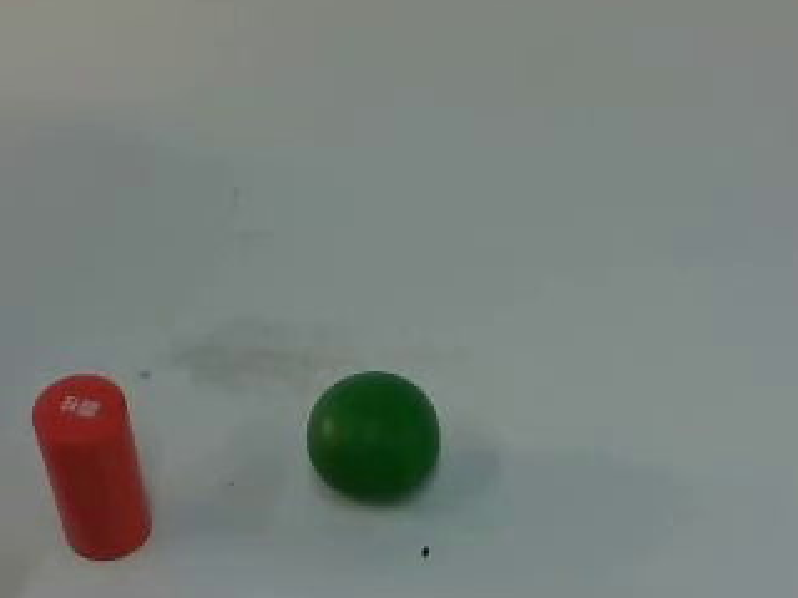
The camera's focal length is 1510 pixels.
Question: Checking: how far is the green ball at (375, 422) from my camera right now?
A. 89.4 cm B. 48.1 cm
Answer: B. 48.1 cm

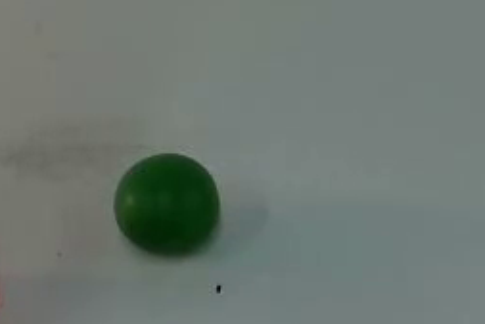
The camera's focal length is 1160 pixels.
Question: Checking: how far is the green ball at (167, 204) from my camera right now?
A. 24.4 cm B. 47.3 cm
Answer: B. 47.3 cm

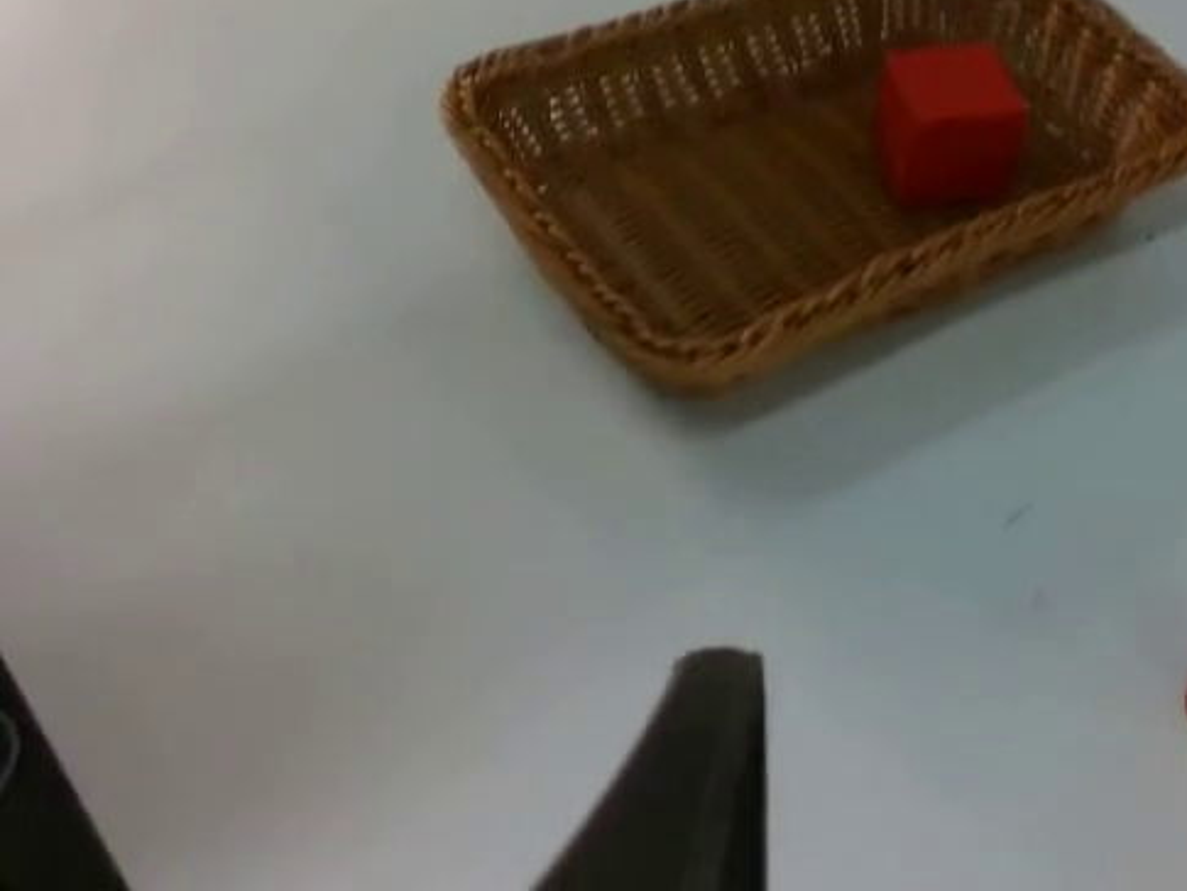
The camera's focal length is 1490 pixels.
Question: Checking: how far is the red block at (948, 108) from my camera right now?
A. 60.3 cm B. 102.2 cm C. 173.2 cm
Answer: A. 60.3 cm

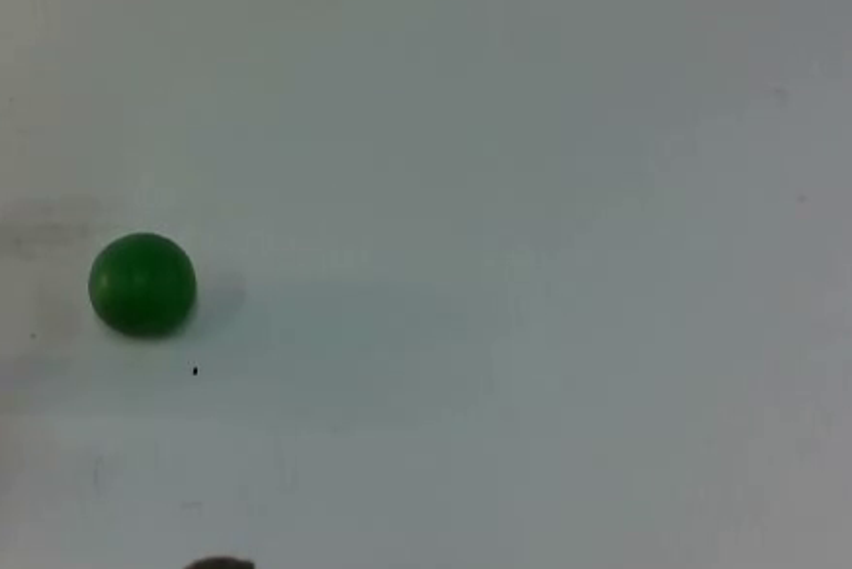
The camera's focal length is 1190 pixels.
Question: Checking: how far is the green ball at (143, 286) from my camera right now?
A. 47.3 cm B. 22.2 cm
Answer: A. 47.3 cm

